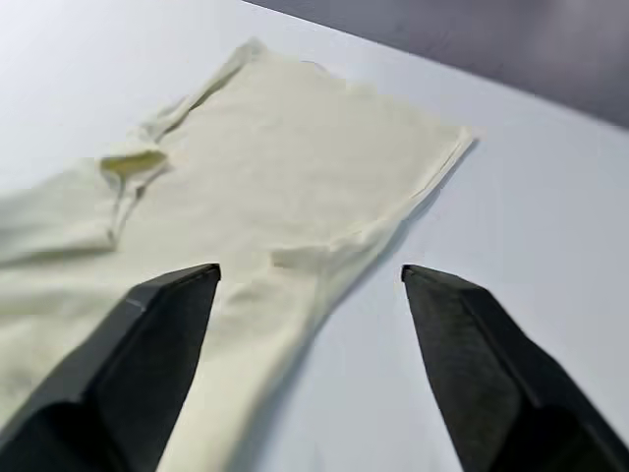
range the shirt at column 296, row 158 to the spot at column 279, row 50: 23.0 centimetres
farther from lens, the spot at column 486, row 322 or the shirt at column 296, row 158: The shirt at column 296, row 158
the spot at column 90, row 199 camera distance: 25.7 centimetres
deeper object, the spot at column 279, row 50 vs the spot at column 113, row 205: The spot at column 279, row 50
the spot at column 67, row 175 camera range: 27.3 centimetres
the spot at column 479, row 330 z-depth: 6.1 centimetres
